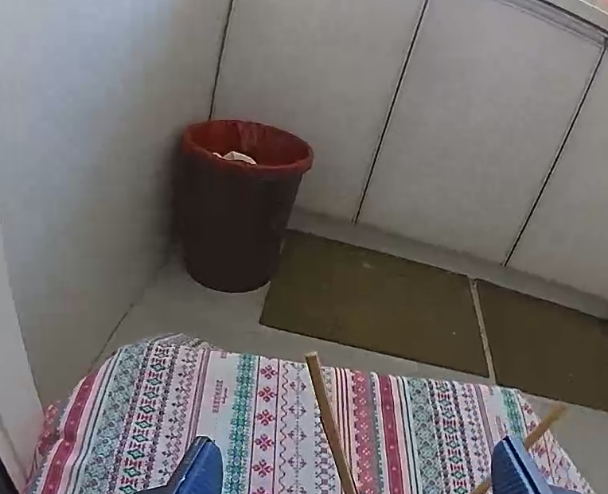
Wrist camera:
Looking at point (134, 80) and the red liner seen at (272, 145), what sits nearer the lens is point (134, 80).
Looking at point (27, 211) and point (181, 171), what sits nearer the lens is point (27, 211).
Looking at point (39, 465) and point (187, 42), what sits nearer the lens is point (39, 465).
